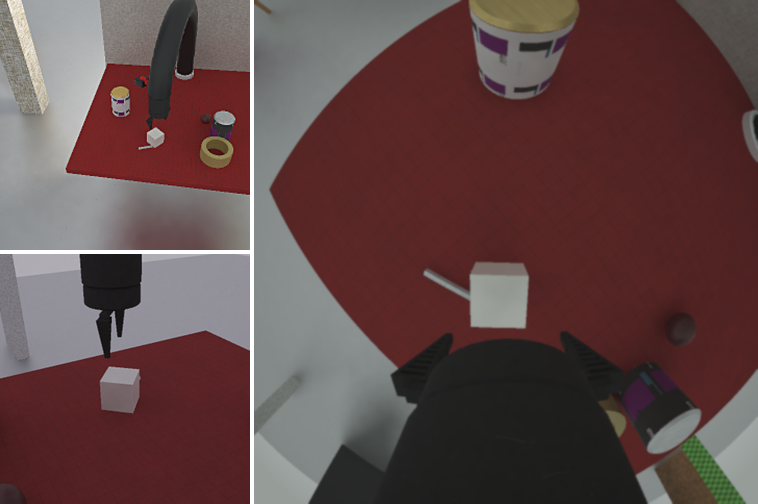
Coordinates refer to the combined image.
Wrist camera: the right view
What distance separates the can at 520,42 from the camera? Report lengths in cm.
11.0 centimeters
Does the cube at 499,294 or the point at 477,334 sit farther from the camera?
the point at 477,334
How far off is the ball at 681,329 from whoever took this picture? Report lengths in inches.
8.5 inches
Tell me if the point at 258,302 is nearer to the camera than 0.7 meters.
no
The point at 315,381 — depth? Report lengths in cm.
105.6 centimeters
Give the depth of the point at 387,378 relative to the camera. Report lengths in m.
1.040 meters
